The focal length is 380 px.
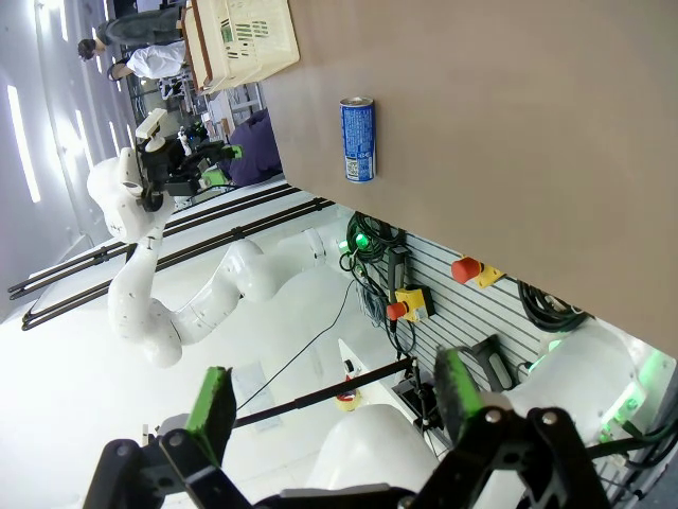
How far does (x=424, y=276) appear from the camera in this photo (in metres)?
0.886

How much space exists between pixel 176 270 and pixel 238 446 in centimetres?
89.2

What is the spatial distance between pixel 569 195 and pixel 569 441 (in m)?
0.292

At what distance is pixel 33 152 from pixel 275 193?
2.806m

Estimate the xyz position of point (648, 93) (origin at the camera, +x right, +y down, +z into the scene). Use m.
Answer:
(0.231, -0.125, 0.195)

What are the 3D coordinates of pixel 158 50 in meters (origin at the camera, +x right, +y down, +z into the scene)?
(-1.623, -1.916, 2.827)

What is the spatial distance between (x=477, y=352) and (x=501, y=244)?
35.7 centimetres

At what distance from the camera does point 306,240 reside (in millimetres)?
1087

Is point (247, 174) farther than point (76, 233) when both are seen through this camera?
No

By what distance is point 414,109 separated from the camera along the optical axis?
48.0 centimetres

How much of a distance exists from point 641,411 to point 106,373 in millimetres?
1934

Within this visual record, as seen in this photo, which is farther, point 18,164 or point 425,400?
point 18,164

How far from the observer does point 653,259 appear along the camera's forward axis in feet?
0.784

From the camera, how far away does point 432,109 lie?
444mm

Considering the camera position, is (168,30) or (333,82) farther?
(168,30)

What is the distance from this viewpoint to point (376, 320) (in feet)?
3.982

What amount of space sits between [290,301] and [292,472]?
2.855ft

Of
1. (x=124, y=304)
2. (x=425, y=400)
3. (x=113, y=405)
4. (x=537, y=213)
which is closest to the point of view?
(x=537, y=213)

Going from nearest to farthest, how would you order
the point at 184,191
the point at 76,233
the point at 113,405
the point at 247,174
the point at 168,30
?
the point at 184,191 → the point at 113,405 → the point at 247,174 → the point at 168,30 → the point at 76,233

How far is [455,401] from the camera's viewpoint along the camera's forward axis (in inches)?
4.42

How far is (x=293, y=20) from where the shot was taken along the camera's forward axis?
71.5 cm

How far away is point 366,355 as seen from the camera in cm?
127.3

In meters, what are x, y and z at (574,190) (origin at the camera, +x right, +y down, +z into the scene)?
(0.216, -0.065, 0.298)
